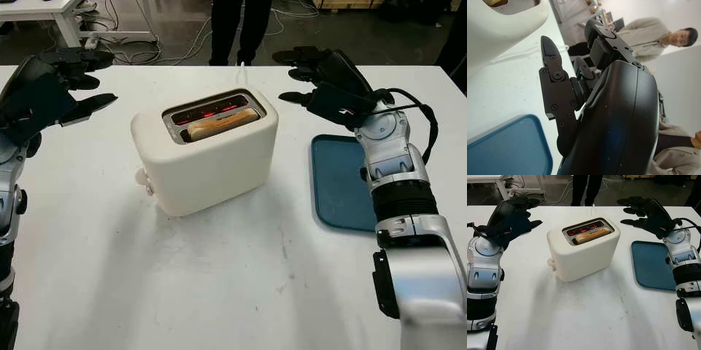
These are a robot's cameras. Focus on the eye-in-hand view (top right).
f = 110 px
**Tell me if the surface at column 625, row 104 is beyond 2 in from the camera.**
yes

**What's the z-distance of the surface at column 550, row 58 from the camera? In inches, please.**
3.6 in

**Along the viewing direction, how far away is the surface at column 530, row 56? In inches, please.**
12.2 in

**whats closer to the camera the surface at column 671, row 99 or the surface at column 629, row 53**
the surface at column 629, row 53

**Depth estimate for the surface at column 649, row 9, please. In inches, please.**
101.4 in

**Estimate how far from the lens the surface at column 618, row 18 is. In inches, please.**
116.5 in

